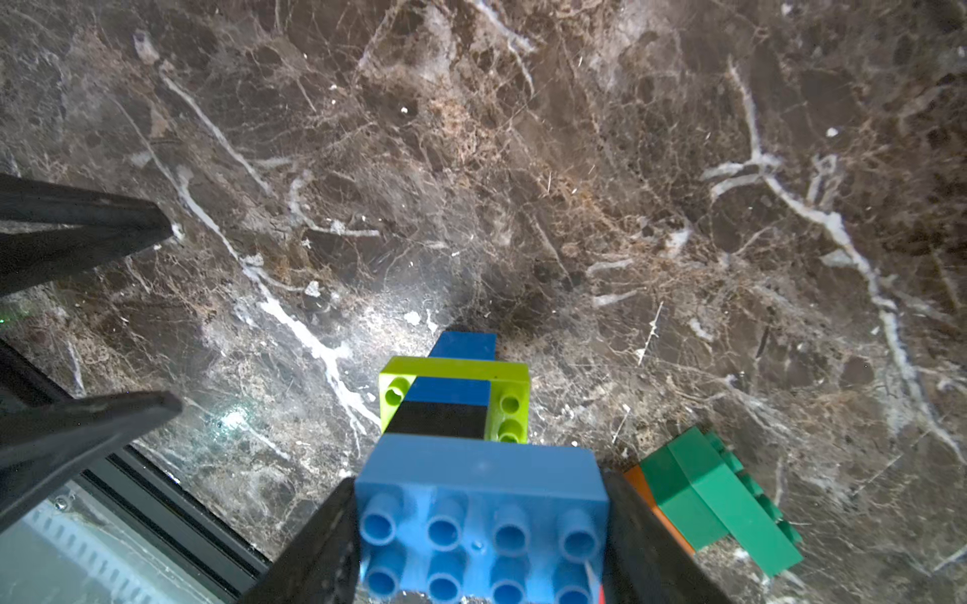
For the dark green brick at 702,485, the width is 0.020 m.
From where the picture was taken, the table at 524,156 is about 0.175 m away.
The light blue brick at 481,470 has a depth from the camera of 0.090 m.
